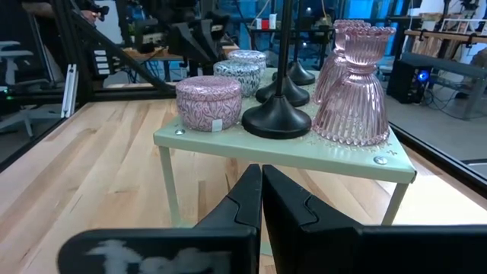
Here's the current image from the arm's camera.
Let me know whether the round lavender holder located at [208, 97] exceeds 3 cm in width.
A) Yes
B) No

A

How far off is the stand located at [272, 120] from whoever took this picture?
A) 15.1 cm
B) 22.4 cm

B

